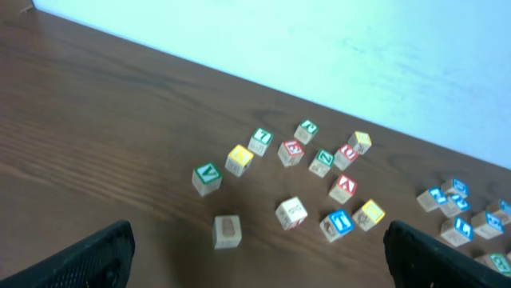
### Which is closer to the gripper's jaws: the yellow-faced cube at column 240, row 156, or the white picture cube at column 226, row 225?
The white picture cube

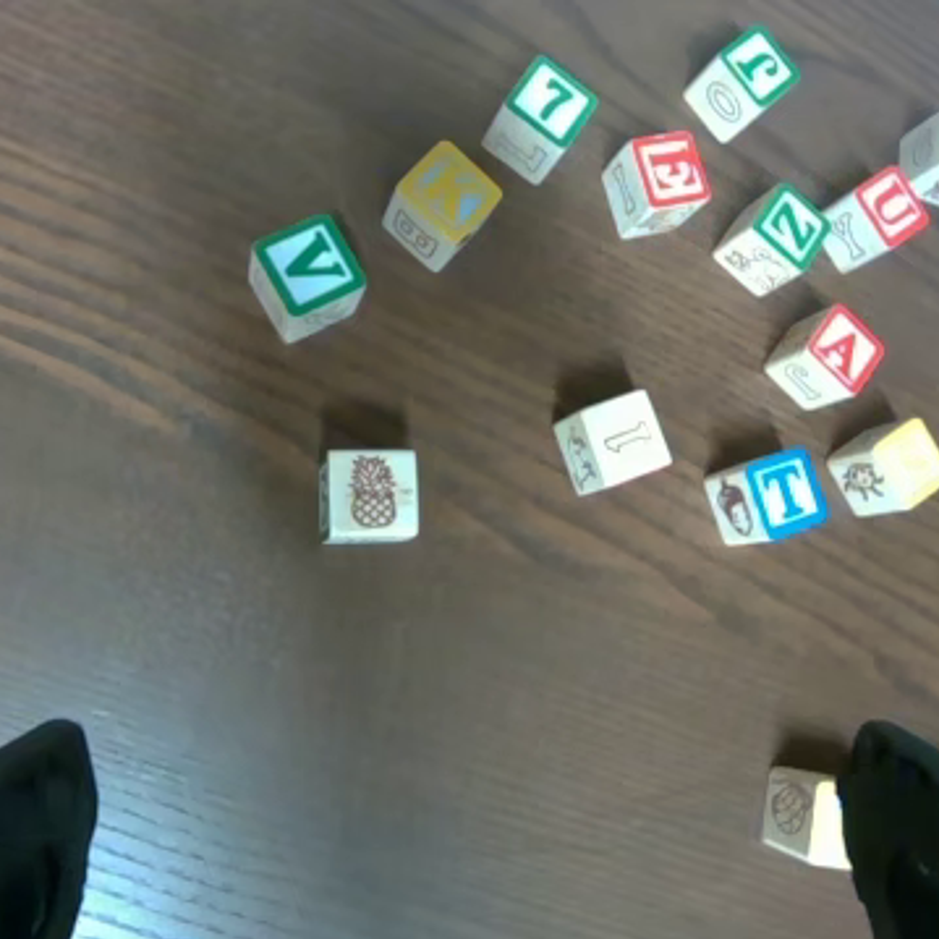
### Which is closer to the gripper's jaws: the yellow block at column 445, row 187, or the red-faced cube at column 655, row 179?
The yellow block

